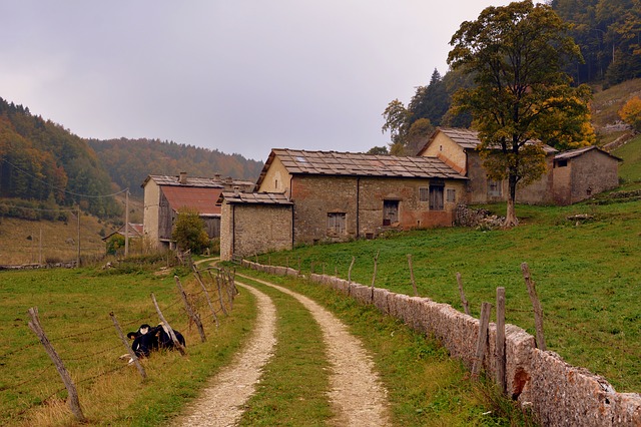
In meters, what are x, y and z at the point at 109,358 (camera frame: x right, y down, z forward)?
(-6.19, 4.25, 15.69)

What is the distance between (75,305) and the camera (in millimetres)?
27172

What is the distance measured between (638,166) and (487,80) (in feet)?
93.7

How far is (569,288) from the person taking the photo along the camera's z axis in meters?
17.1

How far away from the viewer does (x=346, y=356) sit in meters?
12.7

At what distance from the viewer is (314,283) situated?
27.1m

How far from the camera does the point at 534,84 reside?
1464 inches

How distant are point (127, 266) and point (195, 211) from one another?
25.0 feet

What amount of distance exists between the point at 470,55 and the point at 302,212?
17000 millimetres

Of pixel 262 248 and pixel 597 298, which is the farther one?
pixel 262 248

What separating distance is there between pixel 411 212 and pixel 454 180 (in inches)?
189

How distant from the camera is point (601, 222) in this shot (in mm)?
31016

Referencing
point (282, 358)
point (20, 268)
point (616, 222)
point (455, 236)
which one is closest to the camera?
point (282, 358)

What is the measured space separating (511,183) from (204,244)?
2665cm

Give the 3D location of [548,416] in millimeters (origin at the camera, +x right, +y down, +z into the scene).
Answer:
(2696, 2400, 6324)

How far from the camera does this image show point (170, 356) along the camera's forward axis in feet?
41.9

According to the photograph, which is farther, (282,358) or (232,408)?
(282,358)

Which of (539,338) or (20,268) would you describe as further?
(20,268)

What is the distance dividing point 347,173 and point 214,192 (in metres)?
26.5

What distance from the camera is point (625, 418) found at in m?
4.79

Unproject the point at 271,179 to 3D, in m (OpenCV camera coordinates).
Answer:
(-4.25, -2.94, 46.78)

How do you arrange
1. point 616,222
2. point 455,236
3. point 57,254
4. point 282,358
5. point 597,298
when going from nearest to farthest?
1. point 282,358
2. point 597,298
3. point 616,222
4. point 455,236
5. point 57,254

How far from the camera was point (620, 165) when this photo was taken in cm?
5897
